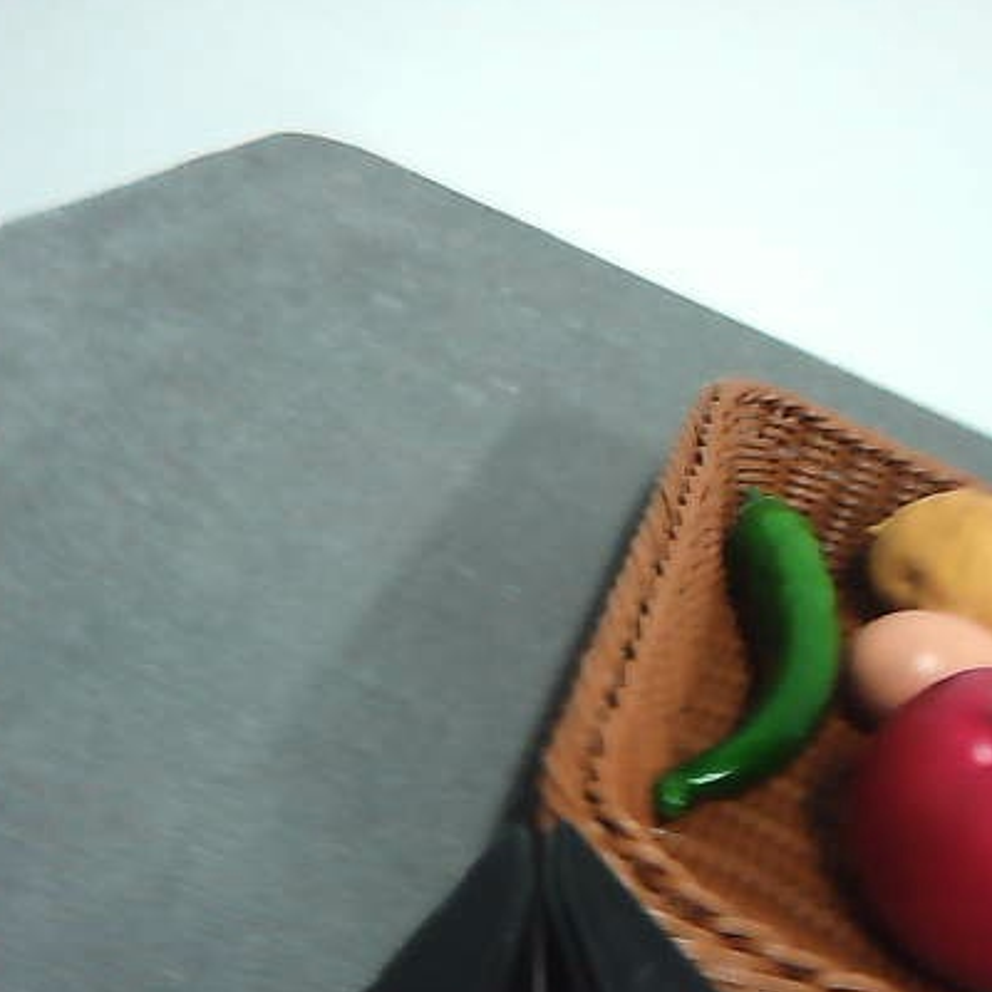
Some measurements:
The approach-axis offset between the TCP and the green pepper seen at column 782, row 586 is 24.1 centimetres.
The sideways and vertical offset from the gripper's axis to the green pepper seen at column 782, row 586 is 7.9 centimetres right and 5.8 centimetres down.
